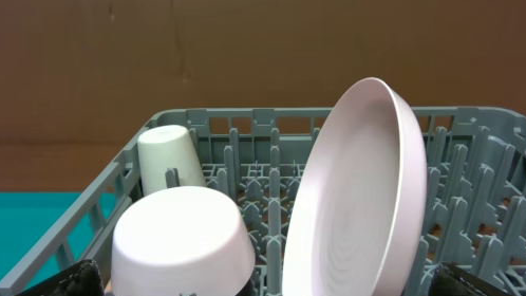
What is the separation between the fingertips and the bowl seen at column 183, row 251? 15.5 centimeters.
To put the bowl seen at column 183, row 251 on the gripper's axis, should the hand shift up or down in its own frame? Down.
